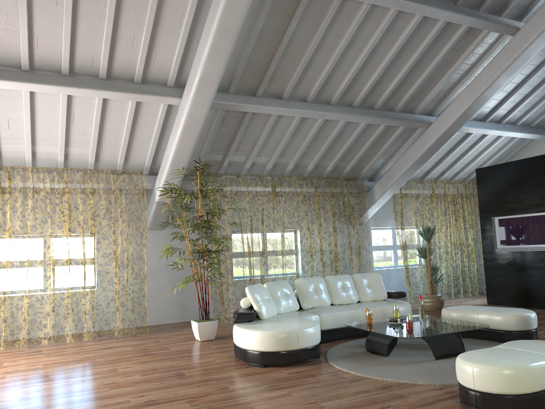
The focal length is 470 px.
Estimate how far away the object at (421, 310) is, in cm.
524.6
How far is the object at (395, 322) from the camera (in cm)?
534.7
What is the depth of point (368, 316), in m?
5.36
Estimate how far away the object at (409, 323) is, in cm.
478.3
